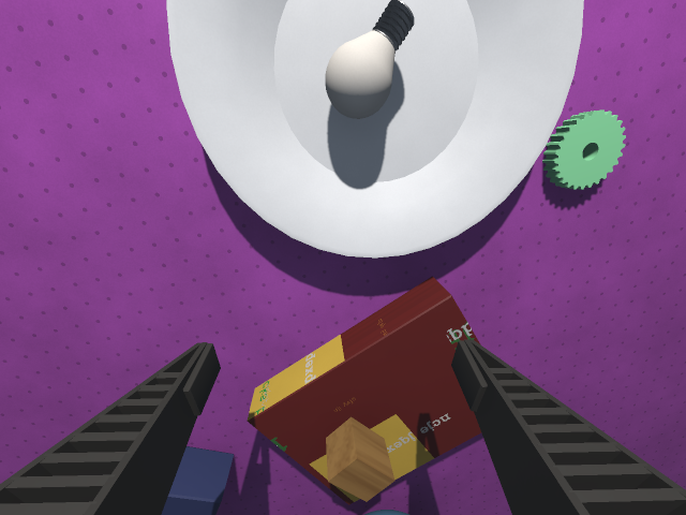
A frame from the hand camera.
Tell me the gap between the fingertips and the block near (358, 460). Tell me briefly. My estimate: 9.1cm.
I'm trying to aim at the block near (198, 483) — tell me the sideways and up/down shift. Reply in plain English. 10.0cm to the left and 14.7cm down in the end effector's frame.
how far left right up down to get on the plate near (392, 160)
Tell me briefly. Correction is 3.2cm to the right and 6.2cm up.
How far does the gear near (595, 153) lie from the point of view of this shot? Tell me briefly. Somewhere near 16.0cm.
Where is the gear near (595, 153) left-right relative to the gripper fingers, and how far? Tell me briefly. I'd say 15.1cm to the right.
